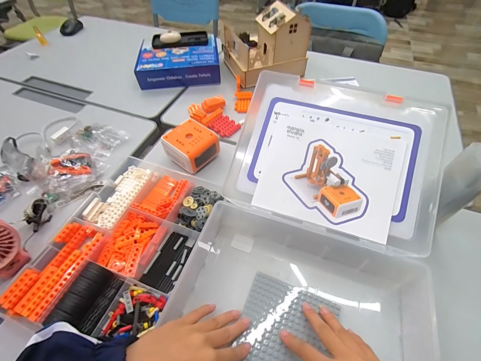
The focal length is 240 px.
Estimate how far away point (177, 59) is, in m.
0.68
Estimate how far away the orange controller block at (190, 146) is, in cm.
51.0
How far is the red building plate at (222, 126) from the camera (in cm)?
58.6
